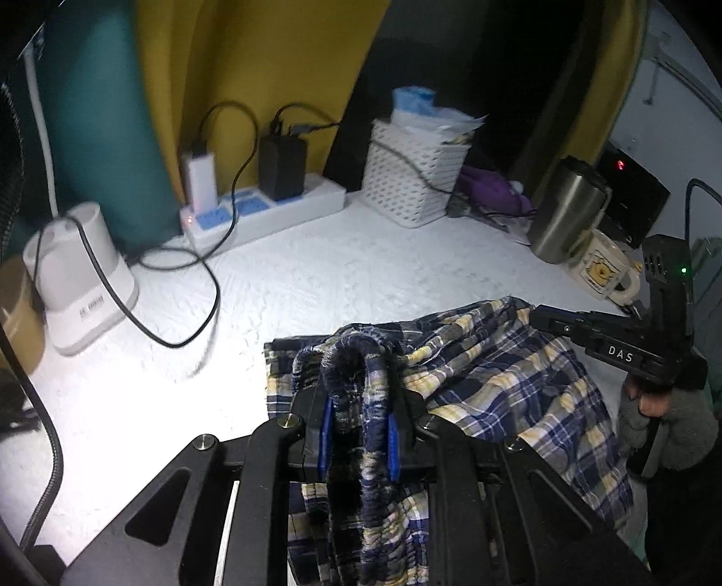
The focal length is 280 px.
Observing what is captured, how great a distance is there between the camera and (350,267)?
0.875 ft

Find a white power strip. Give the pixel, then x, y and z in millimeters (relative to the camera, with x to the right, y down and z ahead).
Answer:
[271,212], at (-93, -94, 266)

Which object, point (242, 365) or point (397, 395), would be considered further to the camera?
point (242, 365)

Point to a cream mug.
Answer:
(602,271)

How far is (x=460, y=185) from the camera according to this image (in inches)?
16.38

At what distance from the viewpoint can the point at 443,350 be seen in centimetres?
15.7

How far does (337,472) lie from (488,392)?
0.317 ft

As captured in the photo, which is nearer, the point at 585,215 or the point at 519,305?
the point at 519,305

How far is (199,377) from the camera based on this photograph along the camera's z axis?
0.161 metres

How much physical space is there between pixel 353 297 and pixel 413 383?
119mm

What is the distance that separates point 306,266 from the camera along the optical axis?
0.257m

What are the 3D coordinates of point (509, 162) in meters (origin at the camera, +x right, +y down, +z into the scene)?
(0.393, -0.369, 0.580)

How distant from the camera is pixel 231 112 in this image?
20.5 centimetres

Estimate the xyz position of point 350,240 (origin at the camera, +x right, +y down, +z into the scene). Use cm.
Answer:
(-1.1, -6.7, 29.7)

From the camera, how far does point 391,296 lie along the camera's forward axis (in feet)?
0.823

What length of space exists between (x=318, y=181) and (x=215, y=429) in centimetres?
30.1

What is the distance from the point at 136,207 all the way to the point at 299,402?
0.245 metres

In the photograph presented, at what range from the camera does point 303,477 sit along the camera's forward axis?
64mm
